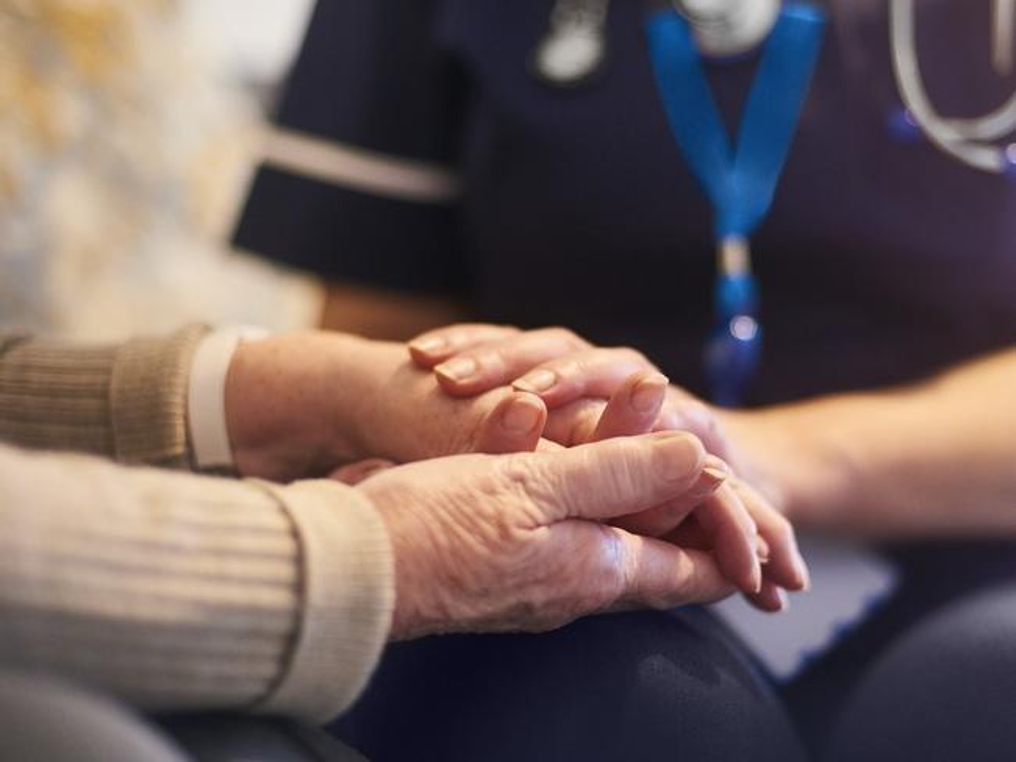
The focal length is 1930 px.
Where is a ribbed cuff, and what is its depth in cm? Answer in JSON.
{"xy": [335, 600], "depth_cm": 66.8}
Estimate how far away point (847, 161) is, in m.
0.99
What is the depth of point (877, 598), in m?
0.93
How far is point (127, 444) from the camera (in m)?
0.84
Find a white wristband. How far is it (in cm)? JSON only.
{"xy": [213, 395], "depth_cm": 84.8}
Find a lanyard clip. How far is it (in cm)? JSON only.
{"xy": [733, 325], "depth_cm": 99.1}
